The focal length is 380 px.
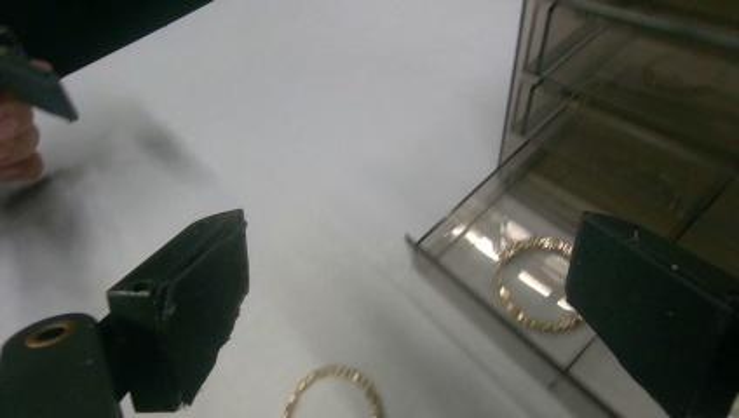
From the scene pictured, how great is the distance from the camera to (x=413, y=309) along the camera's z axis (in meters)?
0.180

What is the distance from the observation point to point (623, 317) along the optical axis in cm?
7.4

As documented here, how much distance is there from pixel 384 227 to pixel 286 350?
0.080 meters

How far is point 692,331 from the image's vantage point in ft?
0.201

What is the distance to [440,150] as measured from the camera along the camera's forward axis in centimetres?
23.5

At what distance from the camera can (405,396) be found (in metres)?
0.159

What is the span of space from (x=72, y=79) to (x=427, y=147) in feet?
1.218

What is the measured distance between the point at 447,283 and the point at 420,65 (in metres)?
0.192

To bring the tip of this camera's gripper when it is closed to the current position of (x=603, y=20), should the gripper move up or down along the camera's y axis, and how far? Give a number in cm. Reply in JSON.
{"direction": "up", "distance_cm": 6.7}

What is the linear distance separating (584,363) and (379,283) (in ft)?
0.311

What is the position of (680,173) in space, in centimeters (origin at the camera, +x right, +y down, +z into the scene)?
(10.8, -1.2, 13.1)

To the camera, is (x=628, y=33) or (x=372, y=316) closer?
(x=628, y=33)

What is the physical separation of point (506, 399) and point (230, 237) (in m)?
0.132

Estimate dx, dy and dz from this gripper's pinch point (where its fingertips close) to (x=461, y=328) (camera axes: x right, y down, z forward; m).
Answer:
(0.033, 0.048, 0.059)

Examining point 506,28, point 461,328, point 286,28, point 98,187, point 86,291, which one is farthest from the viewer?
point 286,28

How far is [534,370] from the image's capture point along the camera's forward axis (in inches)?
5.69

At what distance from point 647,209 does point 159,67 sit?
0.401 m

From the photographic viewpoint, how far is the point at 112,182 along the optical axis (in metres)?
0.272

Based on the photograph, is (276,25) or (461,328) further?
(276,25)

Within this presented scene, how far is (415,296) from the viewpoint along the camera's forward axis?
0.601 feet

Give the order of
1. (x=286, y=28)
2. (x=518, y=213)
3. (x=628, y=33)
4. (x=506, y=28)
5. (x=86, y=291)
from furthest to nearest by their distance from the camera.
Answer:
(x=286, y=28) > (x=506, y=28) > (x=86, y=291) > (x=518, y=213) > (x=628, y=33)

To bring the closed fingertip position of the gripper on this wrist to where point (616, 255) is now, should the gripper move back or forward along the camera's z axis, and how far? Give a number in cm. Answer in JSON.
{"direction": "back", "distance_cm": 3.8}

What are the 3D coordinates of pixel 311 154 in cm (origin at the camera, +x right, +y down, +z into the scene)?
(-3.9, -3.6, 25.4)

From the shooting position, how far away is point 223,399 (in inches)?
6.70

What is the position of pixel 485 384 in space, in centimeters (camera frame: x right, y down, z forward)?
(4.8, 7.3, 15.6)

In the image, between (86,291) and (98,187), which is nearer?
(86,291)

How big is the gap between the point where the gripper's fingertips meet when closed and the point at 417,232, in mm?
93
